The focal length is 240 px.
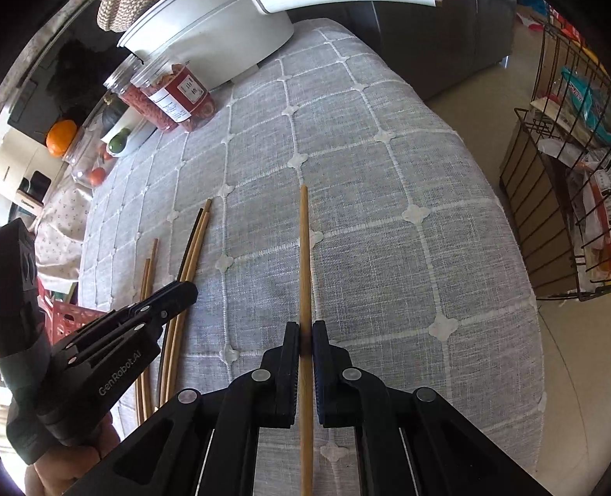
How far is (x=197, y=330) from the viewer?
0.170m

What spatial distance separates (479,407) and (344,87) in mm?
272

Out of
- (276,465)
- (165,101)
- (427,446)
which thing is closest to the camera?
(427,446)

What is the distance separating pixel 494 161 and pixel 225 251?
595mm

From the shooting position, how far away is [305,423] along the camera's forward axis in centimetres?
10.2

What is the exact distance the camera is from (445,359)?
0.340ft

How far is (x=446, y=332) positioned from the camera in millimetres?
108

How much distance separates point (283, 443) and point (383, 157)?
0.688 ft

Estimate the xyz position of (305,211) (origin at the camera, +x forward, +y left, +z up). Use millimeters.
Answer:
(152, 0, 23)

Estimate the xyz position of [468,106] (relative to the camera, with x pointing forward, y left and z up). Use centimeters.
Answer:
(46.2, -44.6, 40.6)

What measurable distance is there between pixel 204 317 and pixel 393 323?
13.9 centimetres

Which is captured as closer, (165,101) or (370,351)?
(370,351)

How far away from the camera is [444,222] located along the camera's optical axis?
0.128m

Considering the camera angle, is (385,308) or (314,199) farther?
(314,199)

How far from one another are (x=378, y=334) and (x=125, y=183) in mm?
416

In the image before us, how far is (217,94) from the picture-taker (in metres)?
0.270

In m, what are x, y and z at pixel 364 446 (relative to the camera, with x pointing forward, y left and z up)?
(0.045, -0.015, -0.051)

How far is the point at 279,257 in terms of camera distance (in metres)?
0.163

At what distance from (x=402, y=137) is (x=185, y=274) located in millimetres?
206

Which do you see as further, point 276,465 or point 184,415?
point 276,465

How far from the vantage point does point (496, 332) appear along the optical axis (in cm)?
9.6

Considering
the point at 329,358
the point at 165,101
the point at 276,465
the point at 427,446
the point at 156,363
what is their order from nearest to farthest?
the point at 427,446
the point at 329,358
the point at 276,465
the point at 156,363
the point at 165,101

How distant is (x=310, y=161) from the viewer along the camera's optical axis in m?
0.178
